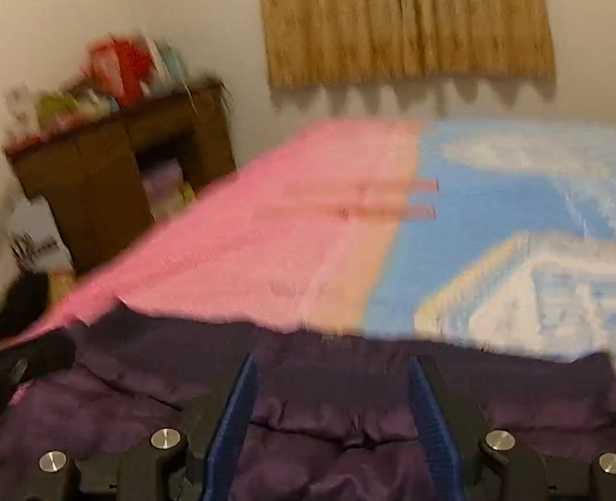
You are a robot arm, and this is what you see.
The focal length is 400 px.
Q: What distance separates the bed located at (261, 236) from the camera (meters)? No need to be exact. Number only.
A: 0.6
Q: The surface at (197, 55) is how far from the camera (meters)? No need to be exact. Number only.
A: 2.1
Q: Work out how far the surface at (56, 219) is from the camera's viewpoint. Give it in meters. No need to be exact. Number only.
A: 1.5
Q: distance camera the surface at (514, 15)
Give it in meters. No need to be exact. Number only.
A: 1.4
Q: What is the distance between the camera and the surface at (331, 97) (meters)? No need to be exact. Number only.
A: 2.0
Q: How much more distant from the viewpoint is the surface at (187, 185) than the surface at (586, 228) (meters)? No need to be exact. Number only.
A: 1.6
Q: So how far away from us is the surface at (181, 109) in this picture (meters)? No need to be exact. Number only.
A: 1.8
Q: Distance from the surface at (181, 109) to the bed located at (261, 236) (meters)? No need to be exact. Number only.
A: 1.5
